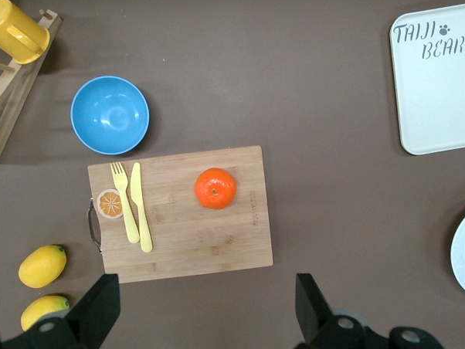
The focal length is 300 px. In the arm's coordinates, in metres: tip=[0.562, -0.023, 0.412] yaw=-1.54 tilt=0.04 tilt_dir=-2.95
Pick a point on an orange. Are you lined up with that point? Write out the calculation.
Orange: pixel (215, 187)
Where the gripper would land: (220, 176)
Error right in the image ≈ -0.009 m
Error up in the image ≈ -0.018 m
Image right, in the arm's axes = (cos(yaw), sin(yaw)) = (cos(-1.54), sin(-1.54)) = (0.031, -1.000)
Image up, in the arm's axes = (-sin(yaw), cos(yaw)) = (1.000, 0.031)
Move = error right × image right + error up × image up = -0.009 × (0.031, -1.000) + (-0.018) × (1.000, 0.031) = (-0.018, 0.008) m
Target = tip + move = (0.562, -0.023) + (-0.018, 0.008) = (0.544, -0.015) m
Length of the move = √((-0.018)² + 0.008²) = 0.01970 m
Lined up (within 0.02 m)? 0.01970 < 0.02, so yes
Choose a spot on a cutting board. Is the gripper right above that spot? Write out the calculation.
Cutting board: pixel (198, 240)
Where the gripper would land: (220, 176)
Error right in the image ≈ -0.045 m
Error up in the image ≈ -0.133 m
Image right, in the arm's axes = (cos(yaw), sin(yaw)) = (cos(-1.54), sin(-1.54)) = (0.031, -1.000)
Image up, in the arm's axes = (-sin(yaw), cos(yaw)) = (1.000, 0.031)
Move = error right × image right + error up × image up = -0.045 × (0.031, -1.000) + (-0.133) × (1.000, 0.031) = (-0.134, 0.041) m
Target = tip + move = (0.562, -0.023) + (-0.134, 0.041) = (0.428, 0.018) m
Length of the move = √((-0.134)² + 0.041²) = 0.140 m
Lined up (within 0.02 m)? 0.140 ≥ 0.02, so no
